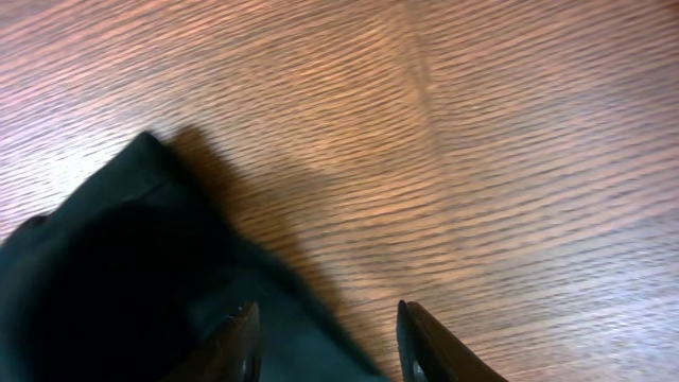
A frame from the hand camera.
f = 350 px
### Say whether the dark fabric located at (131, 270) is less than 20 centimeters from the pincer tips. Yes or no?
Yes.

